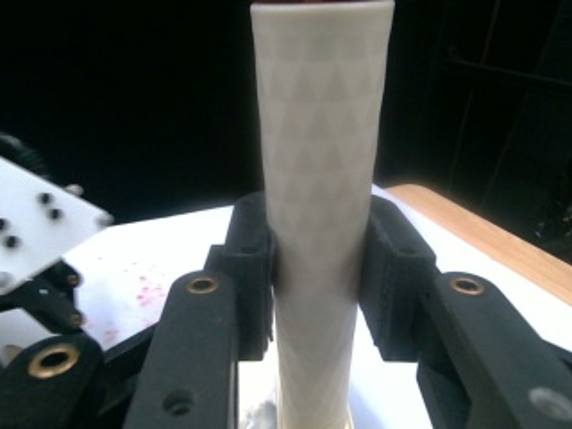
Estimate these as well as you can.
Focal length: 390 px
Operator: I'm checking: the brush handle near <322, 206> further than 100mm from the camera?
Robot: No
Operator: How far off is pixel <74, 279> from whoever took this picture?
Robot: Approximately 21.3cm.
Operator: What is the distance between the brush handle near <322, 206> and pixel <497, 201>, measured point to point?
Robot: About 141.3cm.
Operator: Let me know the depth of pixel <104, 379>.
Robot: It's 6.1cm away.
